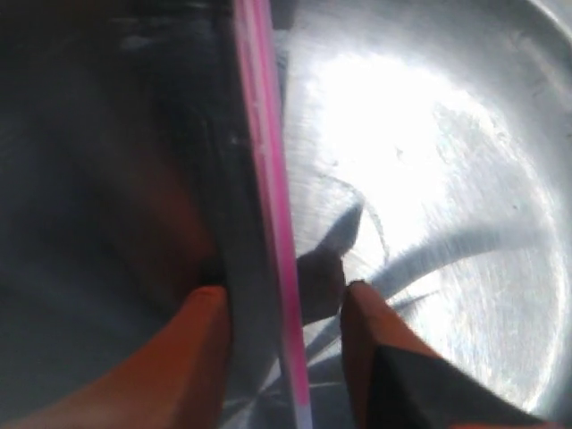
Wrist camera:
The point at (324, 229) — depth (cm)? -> ~10.8 centimetres
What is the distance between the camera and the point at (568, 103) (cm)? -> ~10.9 centimetres
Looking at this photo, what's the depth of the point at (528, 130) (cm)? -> ~11.1 centimetres
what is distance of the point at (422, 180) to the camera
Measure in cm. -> ~11.0 centimetres
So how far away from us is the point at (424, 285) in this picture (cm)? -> ~11.9 centimetres
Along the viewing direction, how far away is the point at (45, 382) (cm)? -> ~10.4 centimetres
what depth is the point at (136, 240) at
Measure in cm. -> ~9.8 centimetres
